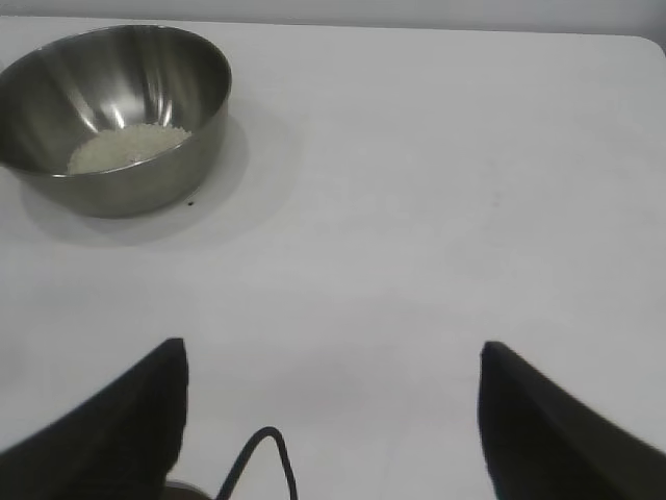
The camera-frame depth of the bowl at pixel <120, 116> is 51.1 centimeters.
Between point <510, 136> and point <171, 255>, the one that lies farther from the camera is point <510, 136>.
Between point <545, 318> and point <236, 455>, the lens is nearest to point <236, 455>.
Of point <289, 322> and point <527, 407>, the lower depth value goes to point <527, 407>.
